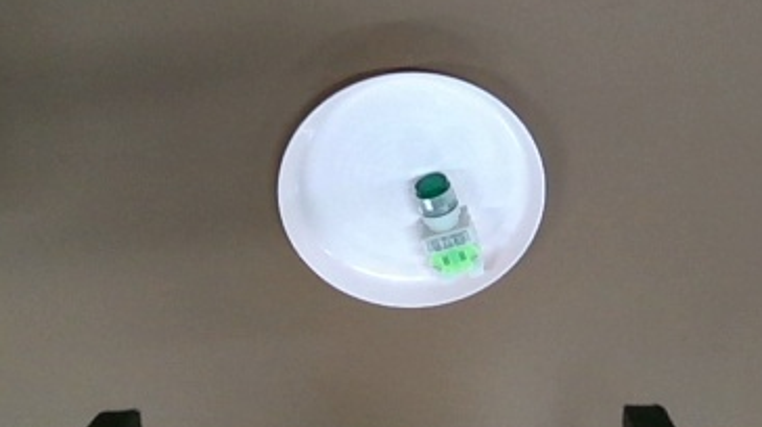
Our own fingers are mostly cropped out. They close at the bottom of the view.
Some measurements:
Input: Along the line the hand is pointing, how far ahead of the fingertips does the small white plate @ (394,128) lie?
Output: roughly 0.392 meters
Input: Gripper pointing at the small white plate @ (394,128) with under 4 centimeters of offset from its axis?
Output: yes
